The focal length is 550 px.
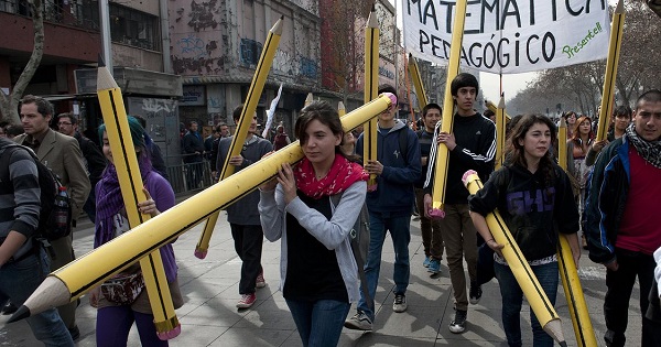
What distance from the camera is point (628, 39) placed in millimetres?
23672

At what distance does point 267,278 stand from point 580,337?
3.91 metres

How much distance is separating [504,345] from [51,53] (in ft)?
54.7

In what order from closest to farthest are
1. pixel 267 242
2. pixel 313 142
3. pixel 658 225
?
pixel 313 142
pixel 658 225
pixel 267 242

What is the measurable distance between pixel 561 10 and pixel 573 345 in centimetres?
315

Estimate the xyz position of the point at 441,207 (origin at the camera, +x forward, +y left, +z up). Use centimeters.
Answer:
(394, -80, -25)

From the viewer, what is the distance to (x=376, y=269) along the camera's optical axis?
4605mm

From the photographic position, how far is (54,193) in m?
3.39

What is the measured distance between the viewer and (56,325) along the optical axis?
3283 mm

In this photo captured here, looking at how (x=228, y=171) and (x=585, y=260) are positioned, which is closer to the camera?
(x=228, y=171)

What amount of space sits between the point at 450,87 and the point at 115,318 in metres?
2.80

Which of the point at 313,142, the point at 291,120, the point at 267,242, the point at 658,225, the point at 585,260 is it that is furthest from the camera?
the point at 291,120

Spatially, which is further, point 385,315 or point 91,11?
point 91,11

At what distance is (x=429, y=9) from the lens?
568cm

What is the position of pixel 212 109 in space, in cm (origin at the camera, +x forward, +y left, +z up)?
(2542, 551, 297)

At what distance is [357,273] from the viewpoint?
2.81m

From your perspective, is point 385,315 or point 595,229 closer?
point 595,229

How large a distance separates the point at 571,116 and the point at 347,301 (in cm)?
829

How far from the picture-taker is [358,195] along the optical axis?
107 inches

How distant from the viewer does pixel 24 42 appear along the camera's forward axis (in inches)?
615

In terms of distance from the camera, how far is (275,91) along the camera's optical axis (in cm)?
3011

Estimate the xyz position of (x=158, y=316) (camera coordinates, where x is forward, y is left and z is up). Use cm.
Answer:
(274, 86, -72)

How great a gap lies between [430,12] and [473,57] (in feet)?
2.13
